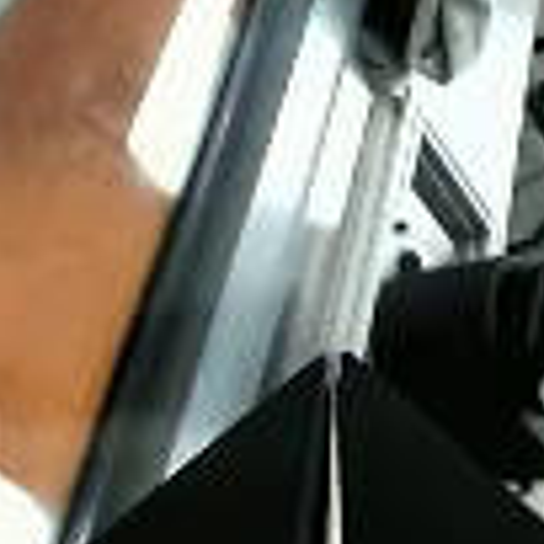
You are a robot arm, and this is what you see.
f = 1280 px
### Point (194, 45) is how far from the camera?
The z-distance from the camera to point (194, 45) is 64.3 cm.

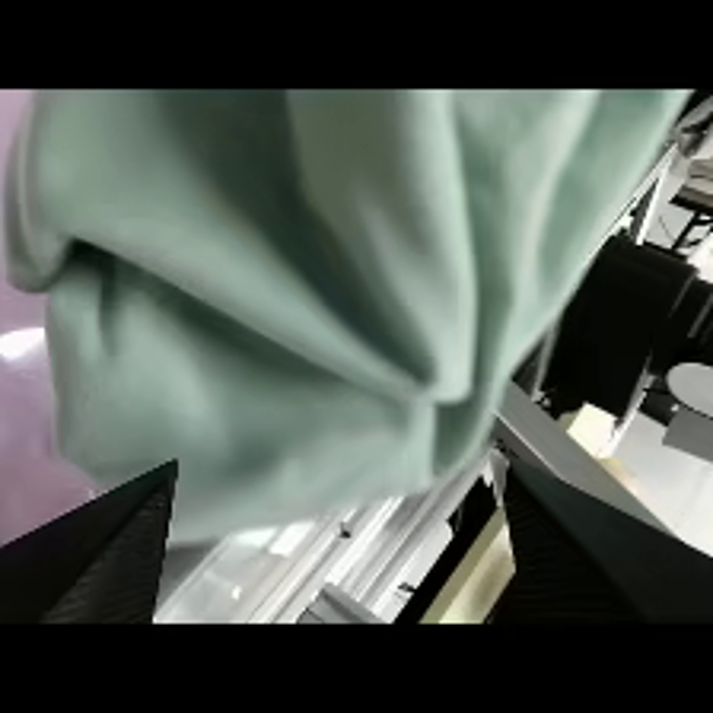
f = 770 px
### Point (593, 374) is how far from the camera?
The z-distance from the camera to point (593, 374) is 61.5 cm.

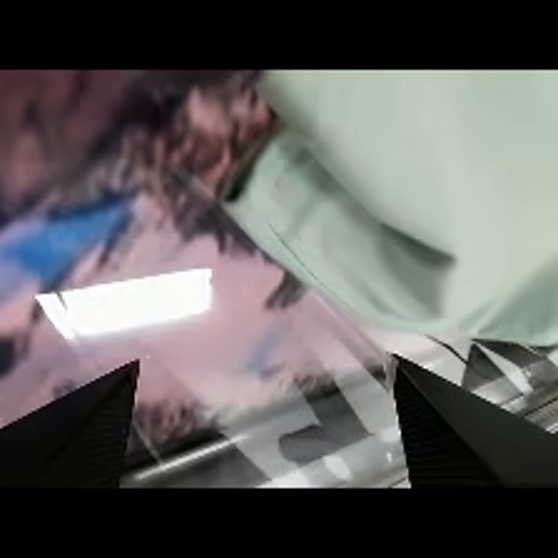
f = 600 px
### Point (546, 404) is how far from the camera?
The z-distance from the camera to point (546, 404) is 57.5 cm.

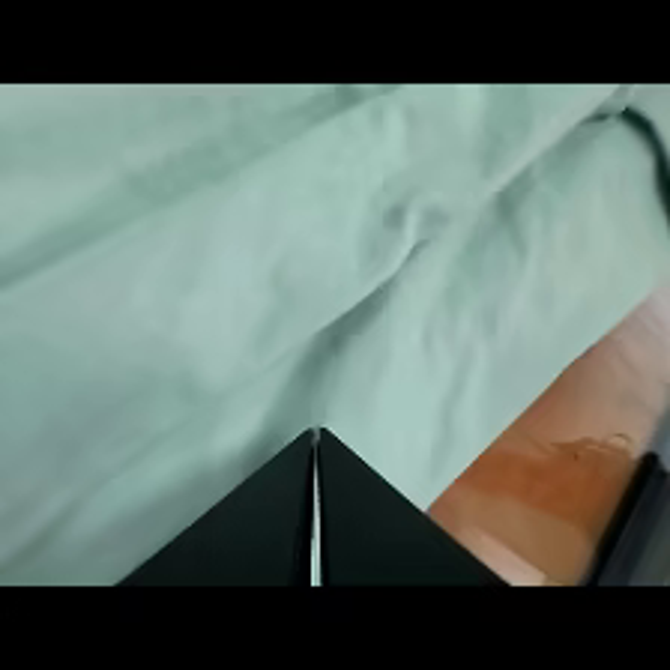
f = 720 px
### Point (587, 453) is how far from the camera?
The z-distance from the camera to point (587, 453) is 34.6 cm.

